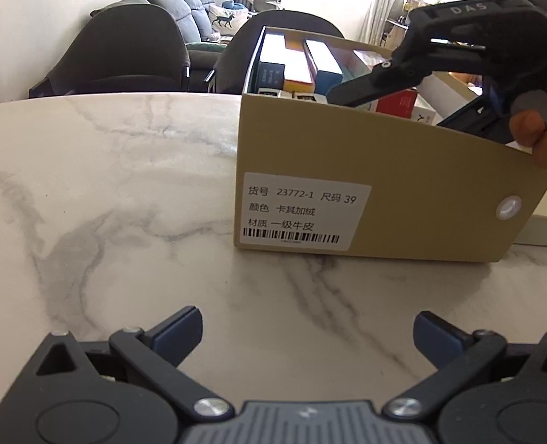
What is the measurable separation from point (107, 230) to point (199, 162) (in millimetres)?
125

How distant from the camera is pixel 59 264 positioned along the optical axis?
0.212m

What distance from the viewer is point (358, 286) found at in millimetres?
235

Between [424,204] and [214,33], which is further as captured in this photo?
[214,33]

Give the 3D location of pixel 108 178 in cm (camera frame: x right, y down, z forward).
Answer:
(-16.2, -4.3, 29.5)

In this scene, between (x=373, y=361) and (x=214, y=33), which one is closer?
(x=373, y=361)

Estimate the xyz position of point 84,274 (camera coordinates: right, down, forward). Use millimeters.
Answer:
(-137, 36, 210)

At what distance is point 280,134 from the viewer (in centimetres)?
18.2

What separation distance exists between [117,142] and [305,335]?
0.297 m

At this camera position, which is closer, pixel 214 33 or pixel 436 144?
pixel 436 144

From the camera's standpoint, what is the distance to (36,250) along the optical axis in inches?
8.52

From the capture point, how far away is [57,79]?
83.8cm

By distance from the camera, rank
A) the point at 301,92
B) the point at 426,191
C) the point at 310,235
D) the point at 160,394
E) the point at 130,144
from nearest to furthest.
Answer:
the point at 160,394, the point at 426,191, the point at 310,235, the point at 301,92, the point at 130,144

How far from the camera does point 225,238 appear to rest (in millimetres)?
257

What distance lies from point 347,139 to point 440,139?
5.9 centimetres

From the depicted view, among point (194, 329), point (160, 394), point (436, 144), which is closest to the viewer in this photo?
point (160, 394)

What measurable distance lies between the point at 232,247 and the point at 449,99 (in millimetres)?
324

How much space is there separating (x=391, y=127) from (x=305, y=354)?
0.475 ft

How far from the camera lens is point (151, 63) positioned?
926 mm

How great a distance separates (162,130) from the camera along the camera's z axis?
37.5 centimetres

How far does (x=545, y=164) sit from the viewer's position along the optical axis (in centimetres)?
14.0

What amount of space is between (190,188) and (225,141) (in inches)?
3.86

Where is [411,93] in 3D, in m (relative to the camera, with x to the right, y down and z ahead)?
(0.133, -0.128, 0.289)
